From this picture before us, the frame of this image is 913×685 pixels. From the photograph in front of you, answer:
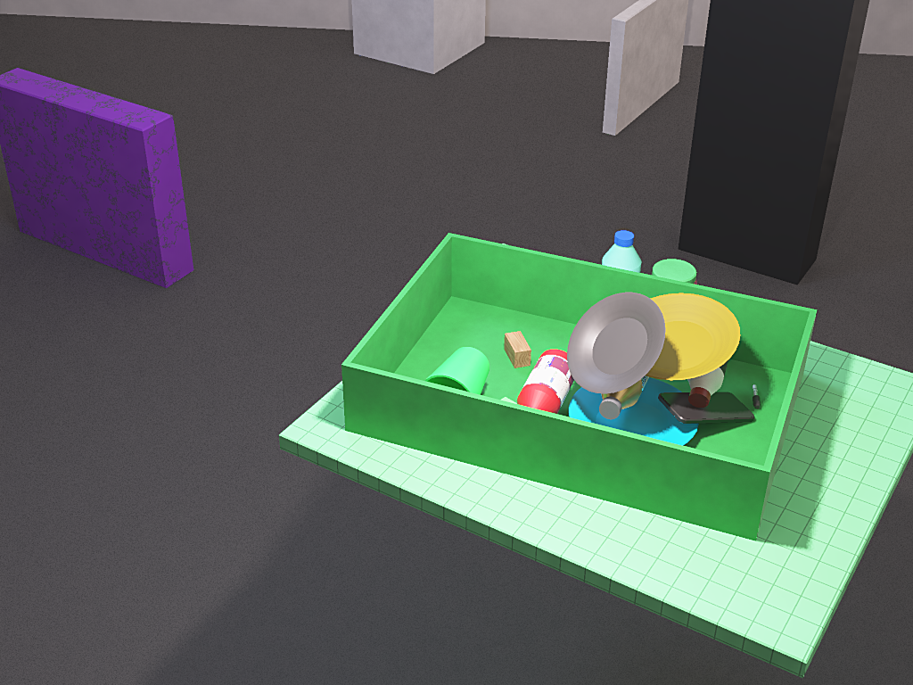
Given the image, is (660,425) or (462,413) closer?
(462,413)

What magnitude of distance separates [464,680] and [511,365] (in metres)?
0.744

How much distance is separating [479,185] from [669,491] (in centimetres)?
248.1

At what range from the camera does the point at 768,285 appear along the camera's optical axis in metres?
3.505

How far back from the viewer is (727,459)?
1.563 metres

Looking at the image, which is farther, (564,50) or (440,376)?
(564,50)

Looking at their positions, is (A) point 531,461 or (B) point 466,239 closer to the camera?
(A) point 531,461

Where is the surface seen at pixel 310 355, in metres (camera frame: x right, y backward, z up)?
(-0.382, -3.208, -0.034)

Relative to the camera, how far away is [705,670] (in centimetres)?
236.8

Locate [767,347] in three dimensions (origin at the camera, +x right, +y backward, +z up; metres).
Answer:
(0.483, -1.906, -0.008)

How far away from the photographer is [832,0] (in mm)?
3055

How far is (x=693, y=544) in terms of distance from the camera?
1.607 metres

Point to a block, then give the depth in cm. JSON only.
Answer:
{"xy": [517, 350], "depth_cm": 190.5}

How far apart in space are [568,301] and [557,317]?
0.039 metres

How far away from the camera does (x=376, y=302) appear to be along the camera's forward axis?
134.48 inches

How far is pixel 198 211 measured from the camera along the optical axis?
383.1 centimetres

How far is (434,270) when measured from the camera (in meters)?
1.977

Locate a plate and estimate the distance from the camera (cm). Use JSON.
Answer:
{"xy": [616, 342], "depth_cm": 176.4}

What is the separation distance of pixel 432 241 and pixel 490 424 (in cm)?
206.2
